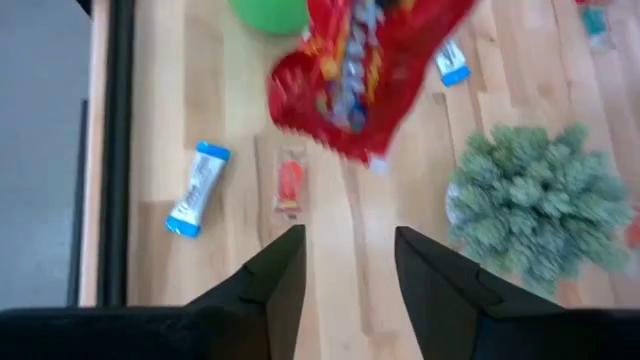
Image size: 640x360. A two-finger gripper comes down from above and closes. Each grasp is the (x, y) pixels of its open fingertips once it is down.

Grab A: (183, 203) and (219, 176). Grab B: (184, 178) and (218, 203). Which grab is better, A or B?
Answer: B

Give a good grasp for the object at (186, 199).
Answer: [[180, 182], [222, 196]]

